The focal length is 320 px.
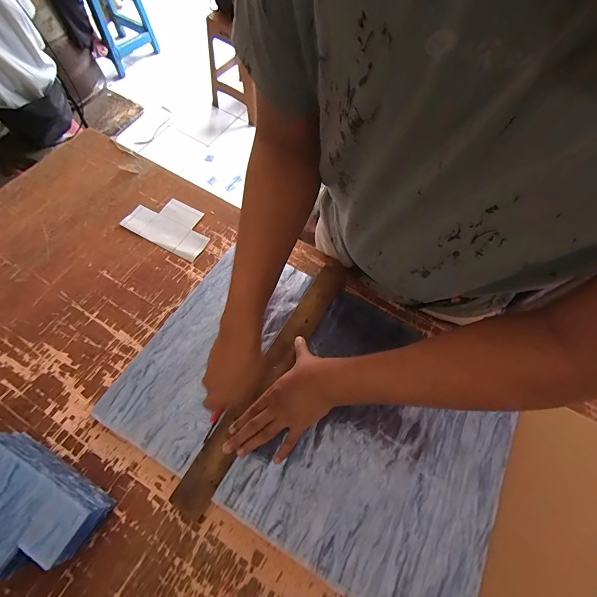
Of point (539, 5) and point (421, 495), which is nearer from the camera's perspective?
point (539, 5)

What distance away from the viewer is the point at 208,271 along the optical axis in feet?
1.97

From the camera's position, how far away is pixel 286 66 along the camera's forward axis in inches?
10.96

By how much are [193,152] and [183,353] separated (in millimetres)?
1788

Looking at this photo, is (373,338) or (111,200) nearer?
(373,338)

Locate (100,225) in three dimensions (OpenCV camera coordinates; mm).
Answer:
(-386, -142, 632)

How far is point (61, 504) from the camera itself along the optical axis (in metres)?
0.38

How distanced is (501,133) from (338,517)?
0.47 metres

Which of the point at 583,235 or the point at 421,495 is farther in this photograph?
the point at 421,495

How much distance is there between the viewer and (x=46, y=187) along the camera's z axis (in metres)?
0.67

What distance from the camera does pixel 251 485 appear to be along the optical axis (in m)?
0.45

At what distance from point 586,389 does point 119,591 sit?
0.55m

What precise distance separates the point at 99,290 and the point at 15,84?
1067mm

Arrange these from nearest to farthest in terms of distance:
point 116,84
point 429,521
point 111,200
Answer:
point 429,521
point 111,200
point 116,84

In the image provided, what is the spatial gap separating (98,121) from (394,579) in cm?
261.9

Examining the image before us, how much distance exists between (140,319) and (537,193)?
0.56 m

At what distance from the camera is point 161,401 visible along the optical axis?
19.33 inches

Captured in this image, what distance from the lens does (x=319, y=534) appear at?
429 mm

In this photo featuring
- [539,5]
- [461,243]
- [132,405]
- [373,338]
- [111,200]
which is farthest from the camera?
[111,200]

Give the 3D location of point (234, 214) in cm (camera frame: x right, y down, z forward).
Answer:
(-13.0, -17.3, 66.6)

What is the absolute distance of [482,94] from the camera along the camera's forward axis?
0.582ft

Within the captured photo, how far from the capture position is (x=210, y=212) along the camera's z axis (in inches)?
26.11

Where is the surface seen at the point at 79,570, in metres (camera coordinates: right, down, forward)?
(-0.273, 0.340, 0.405)
